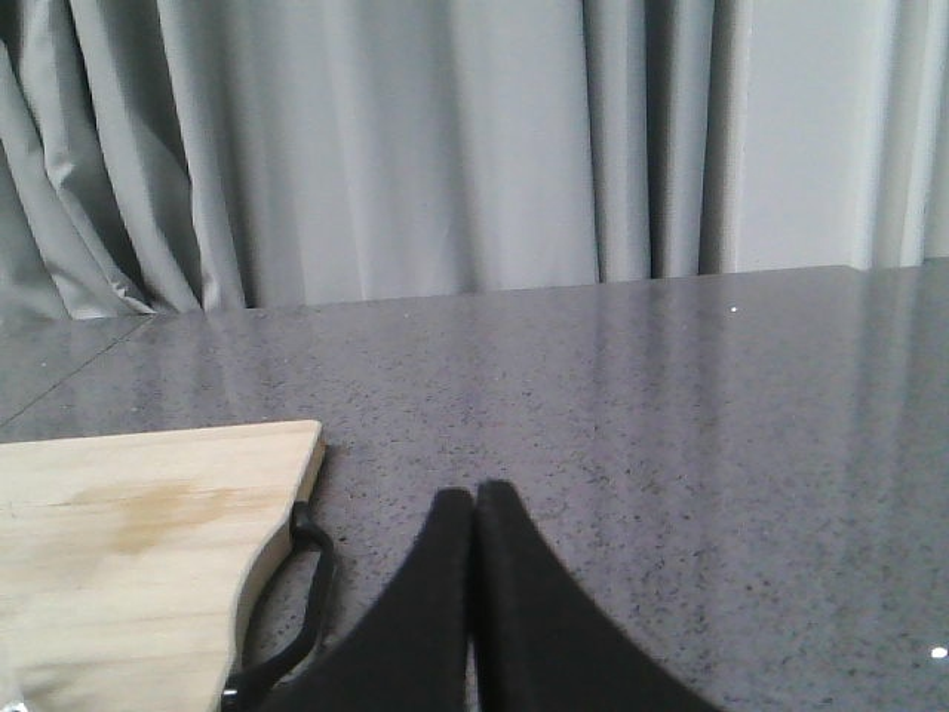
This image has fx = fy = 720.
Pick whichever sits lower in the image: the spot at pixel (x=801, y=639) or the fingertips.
The spot at pixel (x=801, y=639) is lower in the image.
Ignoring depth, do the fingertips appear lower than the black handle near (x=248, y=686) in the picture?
No.
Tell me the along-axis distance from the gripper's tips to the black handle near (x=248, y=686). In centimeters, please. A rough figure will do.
About 7 cm, forward only.
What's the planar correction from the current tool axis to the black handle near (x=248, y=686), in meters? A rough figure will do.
It's 0.07 m left and 0.11 m down in the gripper's frame.
